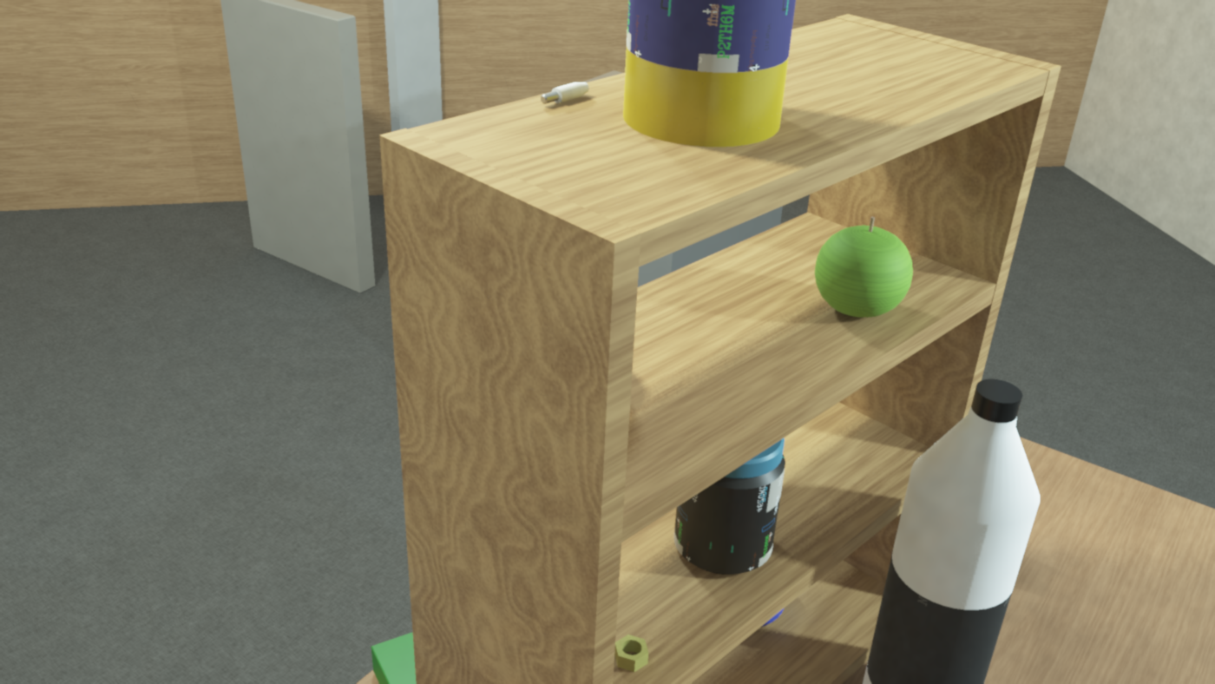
the nut at 629,660 depth (from camera) = 26.7 inches
depth to the bottle at 956,549 = 29.5 inches
distance to point 648,614 minus distance to the plug at 565,93 = 3.9 inches
point 814,674 compared to point 217,181, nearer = point 814,674
